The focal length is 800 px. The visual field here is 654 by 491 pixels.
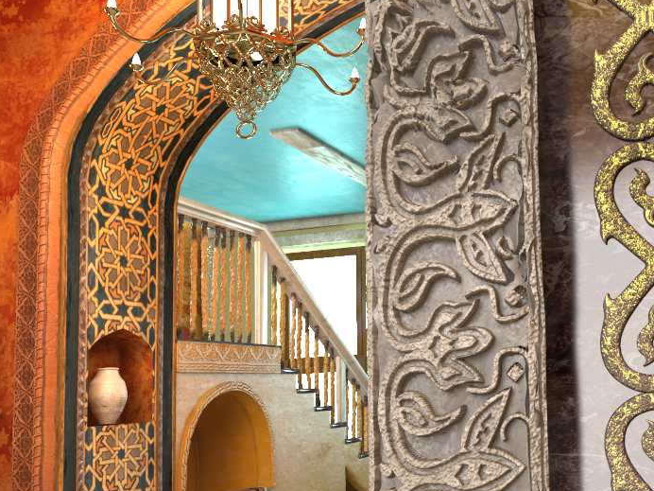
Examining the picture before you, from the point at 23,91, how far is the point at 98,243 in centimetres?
108

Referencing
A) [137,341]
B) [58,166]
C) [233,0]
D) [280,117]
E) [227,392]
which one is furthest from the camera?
[280,117]

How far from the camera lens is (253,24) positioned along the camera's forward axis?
4.01m

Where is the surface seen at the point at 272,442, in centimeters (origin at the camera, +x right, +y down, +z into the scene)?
(-46, 180, 766)

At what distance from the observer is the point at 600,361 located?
1028mm

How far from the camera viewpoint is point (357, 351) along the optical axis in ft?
43.8

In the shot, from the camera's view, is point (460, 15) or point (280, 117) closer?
point (460, 15)

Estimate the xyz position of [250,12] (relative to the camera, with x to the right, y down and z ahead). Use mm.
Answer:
(-339, -1059, 4025)

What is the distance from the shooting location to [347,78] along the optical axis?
795cm

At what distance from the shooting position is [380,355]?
3.51 feet

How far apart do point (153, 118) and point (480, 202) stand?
553cm

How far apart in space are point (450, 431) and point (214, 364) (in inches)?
242

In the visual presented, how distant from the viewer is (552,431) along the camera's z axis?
1.04 metres

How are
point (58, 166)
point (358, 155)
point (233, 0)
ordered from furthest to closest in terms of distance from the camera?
point (358, 155)
point (58, 166)
point (233, 0)

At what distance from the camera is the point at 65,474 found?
557 centimetres

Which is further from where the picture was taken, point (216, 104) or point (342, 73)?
point (342, 73)

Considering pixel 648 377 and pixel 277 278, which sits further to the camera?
pixel 277 278

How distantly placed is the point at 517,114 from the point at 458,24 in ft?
0.50

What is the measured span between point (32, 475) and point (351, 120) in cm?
500

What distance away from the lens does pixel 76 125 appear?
19.3 feet

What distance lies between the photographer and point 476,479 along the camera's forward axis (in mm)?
971

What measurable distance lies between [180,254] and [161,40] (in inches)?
71.7

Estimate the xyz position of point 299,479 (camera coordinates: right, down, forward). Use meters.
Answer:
(-0.24, 2.28, 8.05)
